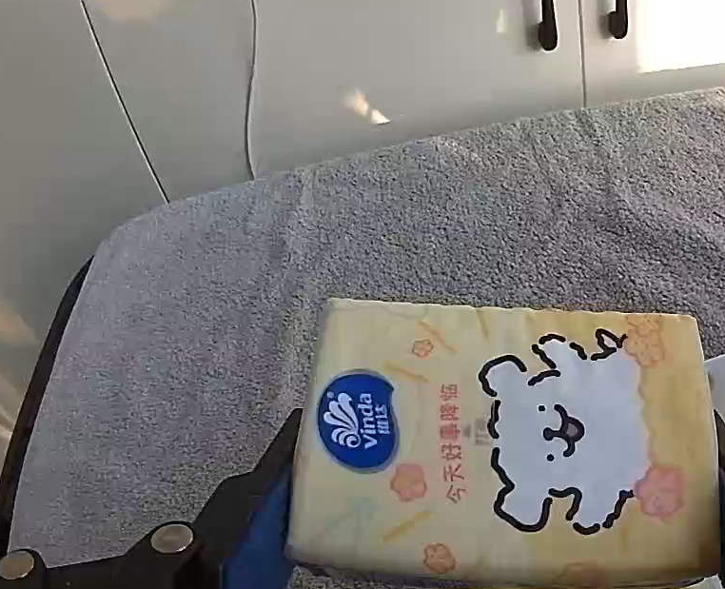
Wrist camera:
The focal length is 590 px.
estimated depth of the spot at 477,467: 0.092 meters
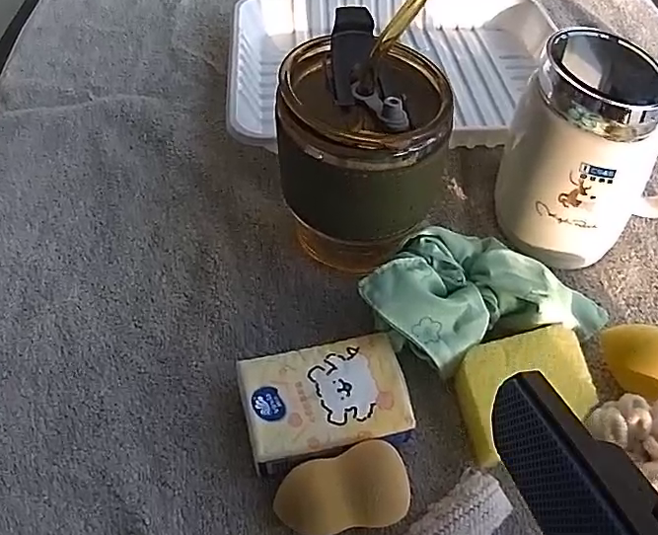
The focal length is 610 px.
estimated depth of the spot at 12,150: 0.409 meters
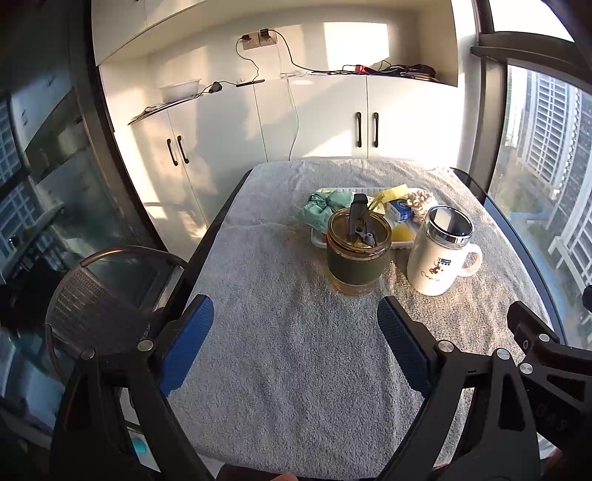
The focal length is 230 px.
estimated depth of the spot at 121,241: 1.022 meters
